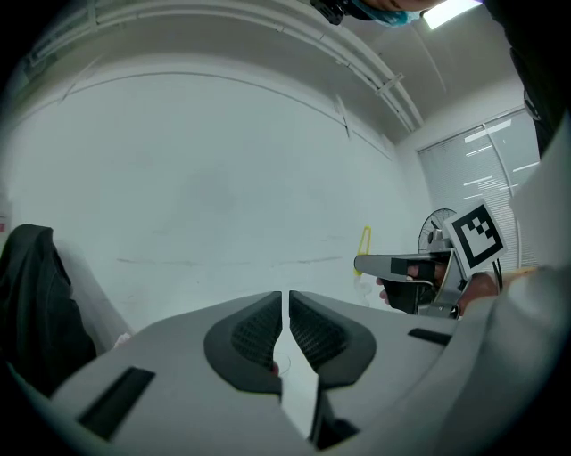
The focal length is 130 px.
- How much distance lies between the surface at [264, 260] and the surface at [176, 295], point to point? Measure in millimetres. Roughly is fine. Answer in a sentence.
- That's roughly 373 mm.
- How far into the scene is the surface at [296, 347], counting from the camera? Measure in millimetres. Roughly is fine. Answer in a sentence.
- I'd estimate 542 mm.
- Is the surface at [321, 214] nearer the camera than the surface at [220, 218] is?
- Nope.
- Estimate depth: the surface at [264, 260]. Measure in millimetres. Roughly is fine. Tell me briefly.
- Close to 552 mm.
- Which is closest to the camera between the surface at [363, 127] and the surface at [176, 295]? Answer in a sentence.
- The surface at [176, 295] is closest.
- How far back from the lens is the surface at [219, 234]? Measure in millimetres. Roughly is fine. Tell me briefly.
- Looks like 486 mm.
